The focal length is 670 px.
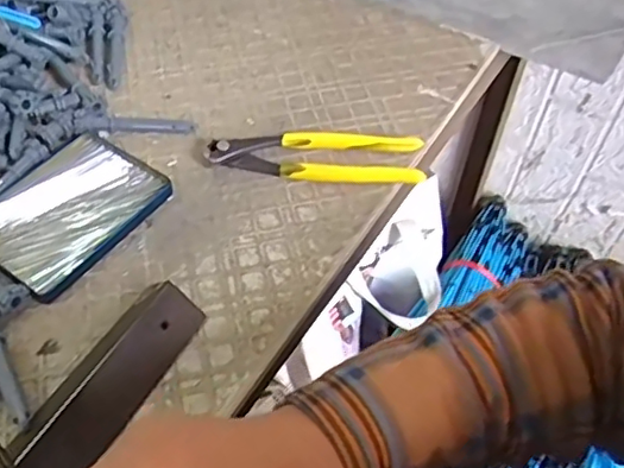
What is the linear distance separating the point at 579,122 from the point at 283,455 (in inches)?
27.96

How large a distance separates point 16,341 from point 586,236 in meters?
0.789

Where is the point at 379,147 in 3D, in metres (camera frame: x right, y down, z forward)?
(0.053, -0.068, 0.525)

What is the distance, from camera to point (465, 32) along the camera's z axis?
24.59 inches

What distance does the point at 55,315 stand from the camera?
0.431m

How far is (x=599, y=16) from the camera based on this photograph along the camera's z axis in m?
0.617

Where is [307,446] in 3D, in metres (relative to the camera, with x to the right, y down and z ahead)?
(-0.002, 0.085, 0.271)

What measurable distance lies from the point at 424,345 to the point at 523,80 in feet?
2.029

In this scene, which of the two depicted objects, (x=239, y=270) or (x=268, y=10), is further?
(x=268, y=10)

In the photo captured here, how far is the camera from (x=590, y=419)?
321mm

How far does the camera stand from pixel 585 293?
33.9 centimetres

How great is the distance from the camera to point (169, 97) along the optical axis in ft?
1.848

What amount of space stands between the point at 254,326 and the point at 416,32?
34.6cm

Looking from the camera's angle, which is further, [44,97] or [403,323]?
[403,323]

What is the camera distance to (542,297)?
0.338m

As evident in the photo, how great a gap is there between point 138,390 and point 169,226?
0.129 meters

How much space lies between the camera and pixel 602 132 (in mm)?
832

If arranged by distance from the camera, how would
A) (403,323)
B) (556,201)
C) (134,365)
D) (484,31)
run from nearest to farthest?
1. (134,365)
2. (484,31)
3. (403,323)
4. (556,201)

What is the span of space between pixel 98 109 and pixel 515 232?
0.654 m

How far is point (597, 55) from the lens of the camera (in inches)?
23.44

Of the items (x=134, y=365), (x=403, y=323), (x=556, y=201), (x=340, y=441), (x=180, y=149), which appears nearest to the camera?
(x=340, y=441)

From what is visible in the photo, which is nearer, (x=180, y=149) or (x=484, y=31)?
(x=180, y=149)

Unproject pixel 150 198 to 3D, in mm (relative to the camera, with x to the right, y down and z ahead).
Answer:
(-120, -26, 487)
